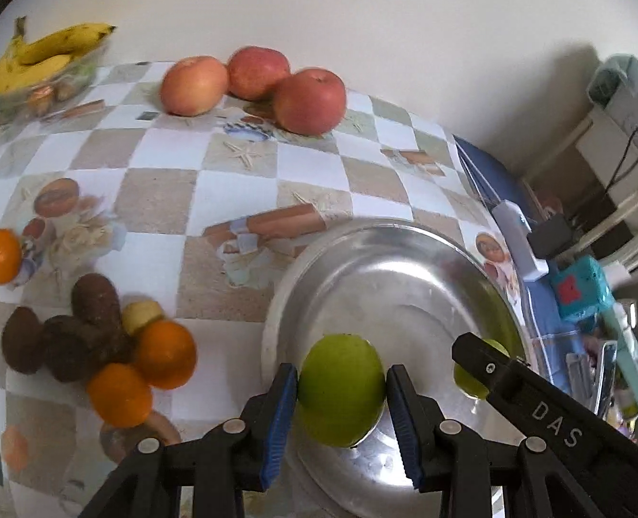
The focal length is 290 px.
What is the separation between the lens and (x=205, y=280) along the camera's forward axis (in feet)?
0.606

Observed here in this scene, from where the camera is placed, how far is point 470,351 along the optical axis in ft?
0.436

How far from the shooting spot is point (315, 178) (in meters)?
0.258

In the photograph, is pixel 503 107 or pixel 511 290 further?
pixel 503 107

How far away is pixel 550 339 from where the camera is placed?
0.905ft

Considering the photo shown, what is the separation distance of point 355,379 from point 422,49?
46.7 centimetres

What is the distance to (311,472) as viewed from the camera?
11.6 cm

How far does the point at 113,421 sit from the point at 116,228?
13.5 cm

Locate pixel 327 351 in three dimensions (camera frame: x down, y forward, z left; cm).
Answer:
(3.7, 11.4, -0.3)

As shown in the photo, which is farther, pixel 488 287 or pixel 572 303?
pixel 572 303

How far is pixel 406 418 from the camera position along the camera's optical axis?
76 mm

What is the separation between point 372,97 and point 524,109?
317 millimetres

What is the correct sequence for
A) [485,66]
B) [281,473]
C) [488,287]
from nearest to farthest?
[281,473] < [488,287] < [485,66]

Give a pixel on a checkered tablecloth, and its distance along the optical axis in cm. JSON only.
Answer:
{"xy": [238, 197], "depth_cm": 22.2}

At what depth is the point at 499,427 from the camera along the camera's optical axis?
0.184m

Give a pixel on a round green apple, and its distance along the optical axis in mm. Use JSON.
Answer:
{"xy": [341, 395], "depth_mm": 101}

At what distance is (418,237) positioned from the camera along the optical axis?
23.2cm

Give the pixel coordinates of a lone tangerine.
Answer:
[1, 257]

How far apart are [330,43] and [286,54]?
0.212 ft

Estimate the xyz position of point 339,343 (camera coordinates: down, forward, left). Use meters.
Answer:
(0.035, 0.116, -0.008)
